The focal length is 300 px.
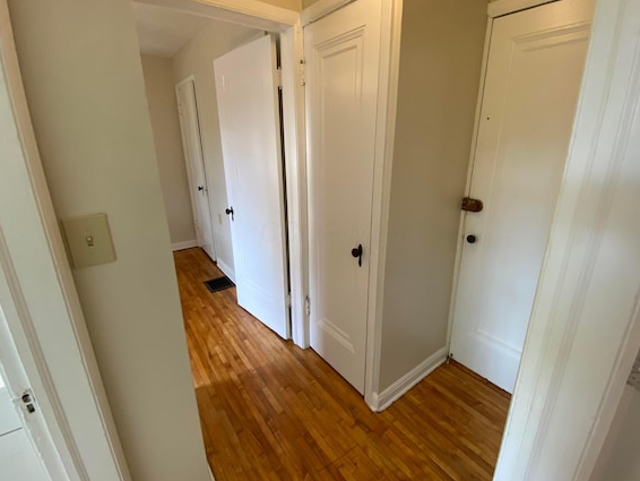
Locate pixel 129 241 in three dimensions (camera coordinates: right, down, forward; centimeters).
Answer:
(-51, 0, 82)

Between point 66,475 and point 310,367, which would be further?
point 310,367

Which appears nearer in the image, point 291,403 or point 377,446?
point 377,446

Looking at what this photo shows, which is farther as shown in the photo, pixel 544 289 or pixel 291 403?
pixel 291 403

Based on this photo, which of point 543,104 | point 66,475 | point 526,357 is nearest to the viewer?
point 526,357

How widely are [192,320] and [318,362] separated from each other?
3.84ft

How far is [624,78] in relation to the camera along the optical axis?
396 mm

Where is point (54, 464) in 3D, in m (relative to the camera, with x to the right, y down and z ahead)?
(-0.67, 0.57, 0.80)

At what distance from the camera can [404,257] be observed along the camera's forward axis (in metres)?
1.51

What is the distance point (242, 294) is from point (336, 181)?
154 cm

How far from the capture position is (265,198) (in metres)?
2.03

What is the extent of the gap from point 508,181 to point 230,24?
2166 mm

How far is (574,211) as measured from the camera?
47 centimetres

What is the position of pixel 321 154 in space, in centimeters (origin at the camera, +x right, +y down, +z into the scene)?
(1, -49, 167)

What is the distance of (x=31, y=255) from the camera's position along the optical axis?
25.5 inches

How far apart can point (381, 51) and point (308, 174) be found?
0.78 m

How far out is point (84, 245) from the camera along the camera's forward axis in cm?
76

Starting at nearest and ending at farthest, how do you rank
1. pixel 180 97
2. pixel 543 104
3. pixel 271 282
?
1. pixel 543 104
2. pixel 271 282
3. pixel 180 97

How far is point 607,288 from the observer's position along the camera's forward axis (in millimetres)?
461

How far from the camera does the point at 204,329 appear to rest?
2443 mm

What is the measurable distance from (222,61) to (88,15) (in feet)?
5.41

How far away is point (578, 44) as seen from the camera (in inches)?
45.9

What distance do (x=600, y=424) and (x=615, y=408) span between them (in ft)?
0.16
